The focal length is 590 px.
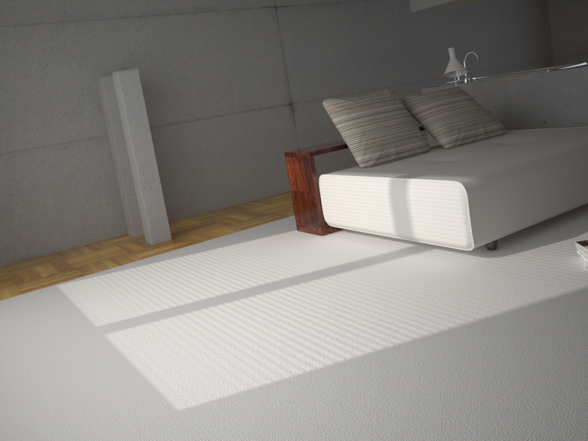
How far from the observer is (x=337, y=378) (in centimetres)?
253

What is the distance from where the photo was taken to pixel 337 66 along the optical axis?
7.76 meters

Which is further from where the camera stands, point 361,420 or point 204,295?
point 204,295

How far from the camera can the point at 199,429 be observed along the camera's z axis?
2.33 m

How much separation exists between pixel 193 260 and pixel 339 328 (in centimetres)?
213

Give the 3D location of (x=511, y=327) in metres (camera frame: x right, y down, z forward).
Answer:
(0.99, 0.49, 2.72)

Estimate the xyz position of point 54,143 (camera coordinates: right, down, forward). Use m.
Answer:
(-2.46, -0.79, 6.02)

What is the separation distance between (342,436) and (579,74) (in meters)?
4.83

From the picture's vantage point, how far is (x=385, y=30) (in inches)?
320

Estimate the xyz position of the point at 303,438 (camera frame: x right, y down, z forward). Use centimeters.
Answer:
(4, 77, 216)

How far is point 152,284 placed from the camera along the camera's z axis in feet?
14.4

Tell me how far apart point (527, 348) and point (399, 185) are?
1.73m

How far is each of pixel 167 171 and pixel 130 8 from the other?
6.00 ft

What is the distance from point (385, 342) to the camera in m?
2.80

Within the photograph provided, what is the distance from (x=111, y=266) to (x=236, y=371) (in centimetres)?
276

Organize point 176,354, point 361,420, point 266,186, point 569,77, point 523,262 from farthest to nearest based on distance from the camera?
point 266,186, point 569,77, point 523,262, point 176,354, point 361,420

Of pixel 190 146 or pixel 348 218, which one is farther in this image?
pixel 190 146

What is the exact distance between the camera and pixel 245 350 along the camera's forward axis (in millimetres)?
2967

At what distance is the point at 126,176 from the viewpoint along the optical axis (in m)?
6.09

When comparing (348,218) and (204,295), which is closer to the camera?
(204,295)

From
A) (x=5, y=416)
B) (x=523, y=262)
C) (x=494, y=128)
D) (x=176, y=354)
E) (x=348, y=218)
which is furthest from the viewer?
(x=494, y=128)

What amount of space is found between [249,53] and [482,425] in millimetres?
5834

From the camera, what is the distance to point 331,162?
7.86m
